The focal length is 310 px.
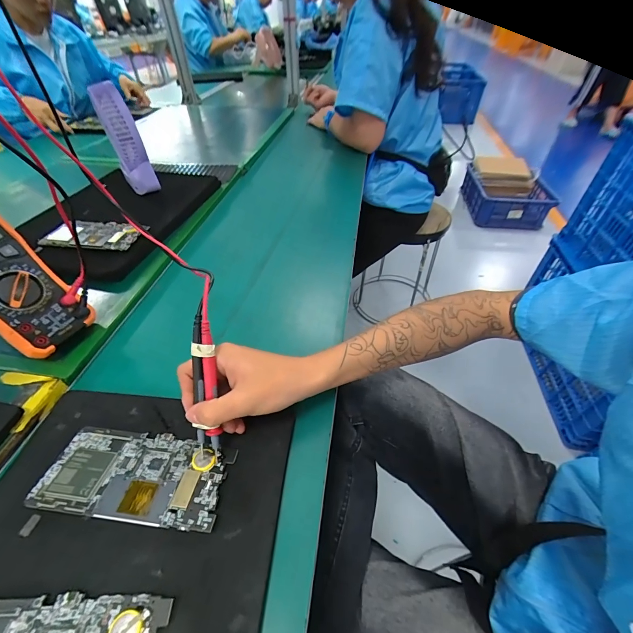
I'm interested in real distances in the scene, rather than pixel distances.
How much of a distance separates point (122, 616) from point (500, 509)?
40.8 centimetres

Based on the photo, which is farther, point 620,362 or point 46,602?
point 620,362

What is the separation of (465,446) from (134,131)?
2.401 ft

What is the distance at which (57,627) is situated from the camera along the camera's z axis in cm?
20.5

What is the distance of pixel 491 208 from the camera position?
91.59 inches

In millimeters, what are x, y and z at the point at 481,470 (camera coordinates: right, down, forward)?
(212, 198, 400)

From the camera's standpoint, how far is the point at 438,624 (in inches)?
13.63

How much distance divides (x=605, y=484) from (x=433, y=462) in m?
0.165

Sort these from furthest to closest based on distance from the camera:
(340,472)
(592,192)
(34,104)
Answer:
(592,192) > (34,104) > (340,472)

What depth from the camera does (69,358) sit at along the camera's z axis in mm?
359

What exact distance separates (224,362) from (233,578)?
0.520 feet

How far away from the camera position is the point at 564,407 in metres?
1.088

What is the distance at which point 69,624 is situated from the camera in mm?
206

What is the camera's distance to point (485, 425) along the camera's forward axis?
437 mm

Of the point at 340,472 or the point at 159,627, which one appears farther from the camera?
the point at 340,472

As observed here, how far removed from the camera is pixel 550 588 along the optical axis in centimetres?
31.7

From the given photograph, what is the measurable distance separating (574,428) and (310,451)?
1167mm

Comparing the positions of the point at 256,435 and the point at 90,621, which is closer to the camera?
the point at 90,621

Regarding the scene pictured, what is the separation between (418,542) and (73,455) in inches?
35.39

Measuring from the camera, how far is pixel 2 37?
39.97 inches

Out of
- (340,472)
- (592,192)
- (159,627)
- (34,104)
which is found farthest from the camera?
(592,192)

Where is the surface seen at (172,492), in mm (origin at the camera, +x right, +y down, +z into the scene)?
(-119, 146, 257)

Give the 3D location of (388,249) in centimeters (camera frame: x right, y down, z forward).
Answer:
(26.2, -24.2, 112.5)
